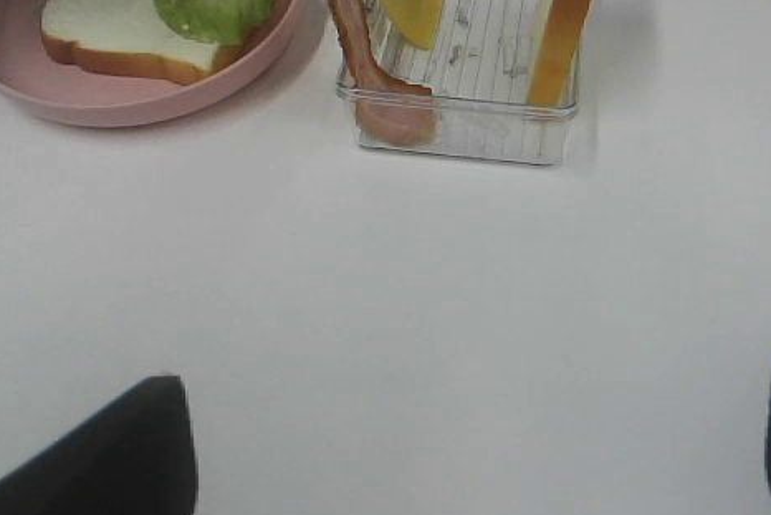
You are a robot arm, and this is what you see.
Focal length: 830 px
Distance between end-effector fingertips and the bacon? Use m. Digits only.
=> 0.353
